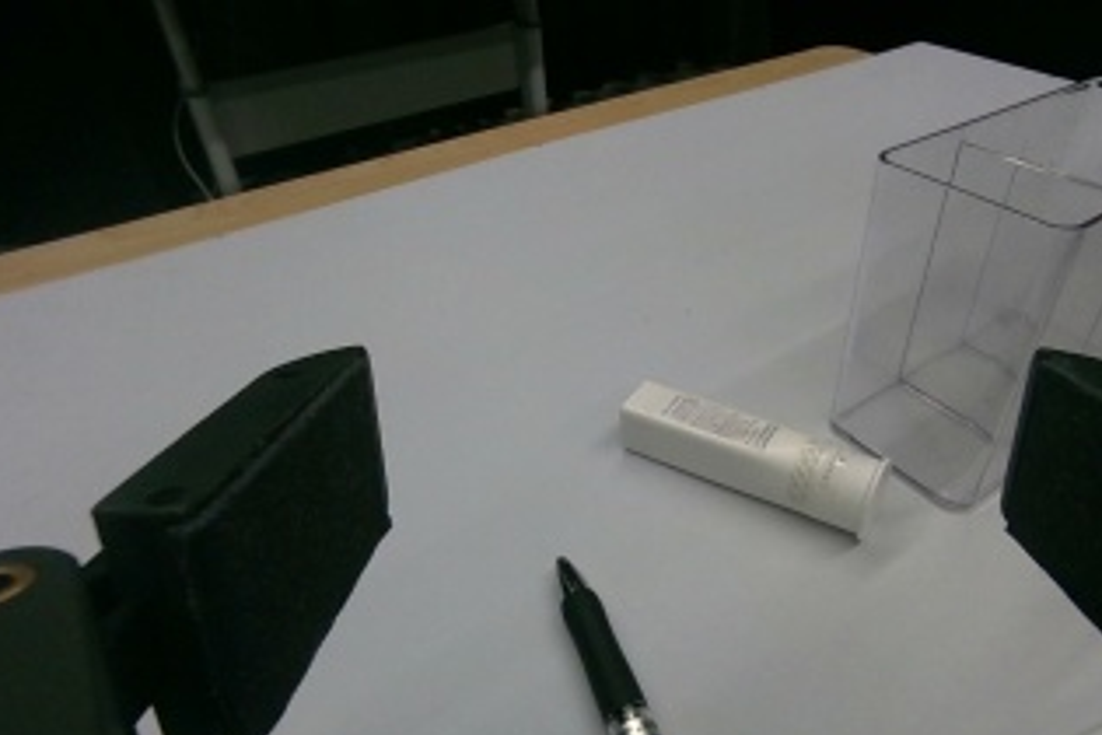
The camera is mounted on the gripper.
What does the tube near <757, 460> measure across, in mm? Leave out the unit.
24

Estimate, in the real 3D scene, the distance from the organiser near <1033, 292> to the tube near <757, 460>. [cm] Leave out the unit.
9

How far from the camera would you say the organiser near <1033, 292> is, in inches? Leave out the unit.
8

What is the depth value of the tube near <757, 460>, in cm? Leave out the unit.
24

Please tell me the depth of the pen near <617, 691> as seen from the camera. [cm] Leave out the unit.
19

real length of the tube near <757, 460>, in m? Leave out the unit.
0.09

